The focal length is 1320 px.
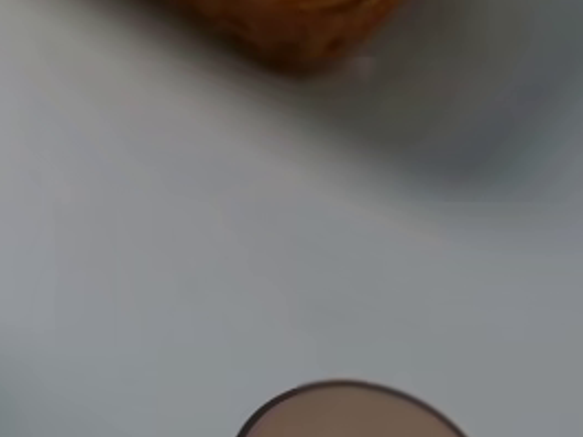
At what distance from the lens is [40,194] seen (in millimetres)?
495

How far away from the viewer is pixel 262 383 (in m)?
0.457

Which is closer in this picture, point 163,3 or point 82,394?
point 82,394

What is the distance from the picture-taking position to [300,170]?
1.730 feet

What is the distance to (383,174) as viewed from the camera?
53.3 cm

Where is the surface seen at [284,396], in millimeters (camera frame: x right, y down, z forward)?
(-1, 45, 334)

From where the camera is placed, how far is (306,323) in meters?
0.477

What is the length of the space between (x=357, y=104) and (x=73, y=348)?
0.173 metres

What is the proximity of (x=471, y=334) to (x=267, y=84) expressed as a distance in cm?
14.1

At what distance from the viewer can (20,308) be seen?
1.505 feet

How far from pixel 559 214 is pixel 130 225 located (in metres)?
0.169

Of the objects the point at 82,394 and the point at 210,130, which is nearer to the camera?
the point at 82,394

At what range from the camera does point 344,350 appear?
0.473 m

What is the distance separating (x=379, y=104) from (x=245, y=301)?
0.404 ft

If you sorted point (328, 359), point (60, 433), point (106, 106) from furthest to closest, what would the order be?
point (106, 106)
point (328, 359)
point (60, 433)

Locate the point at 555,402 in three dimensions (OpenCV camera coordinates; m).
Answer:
(0.092, 0.065, 0.473)

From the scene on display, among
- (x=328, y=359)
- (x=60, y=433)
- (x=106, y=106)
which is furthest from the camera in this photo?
(x=106, y=106)

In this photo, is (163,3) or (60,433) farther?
(163,3)

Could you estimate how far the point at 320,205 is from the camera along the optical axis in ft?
1.696

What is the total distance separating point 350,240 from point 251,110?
0.075 metres

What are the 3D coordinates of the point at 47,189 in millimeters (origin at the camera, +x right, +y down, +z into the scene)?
(-92, -11, 497)

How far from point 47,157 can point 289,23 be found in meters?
0.105

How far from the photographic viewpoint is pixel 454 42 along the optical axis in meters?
0.593
